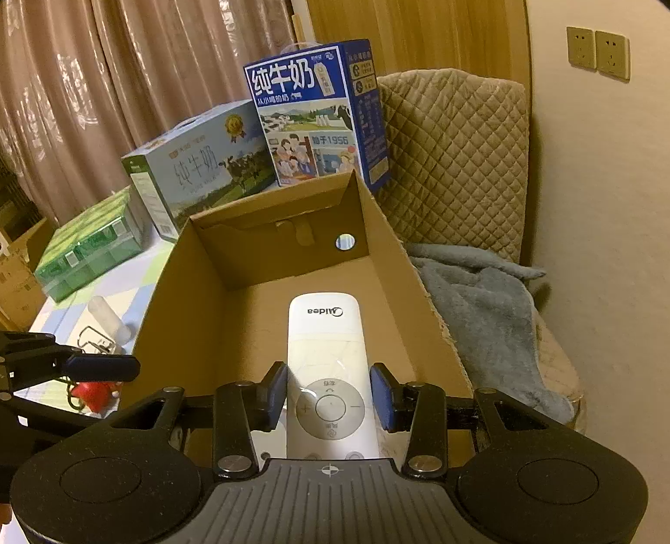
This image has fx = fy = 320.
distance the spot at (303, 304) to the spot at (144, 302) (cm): 44
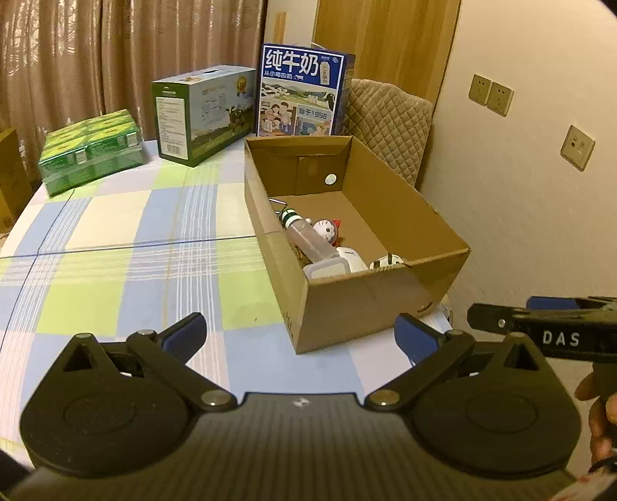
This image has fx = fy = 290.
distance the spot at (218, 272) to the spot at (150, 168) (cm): 39
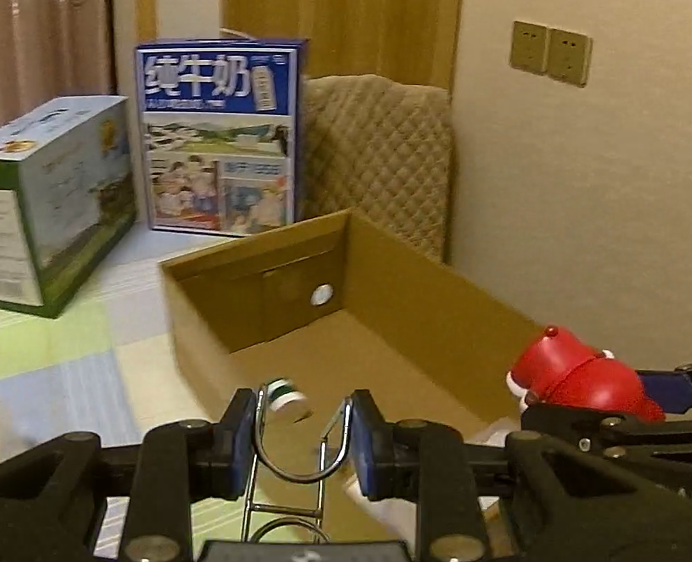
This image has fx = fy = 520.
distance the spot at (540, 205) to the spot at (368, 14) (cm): 48
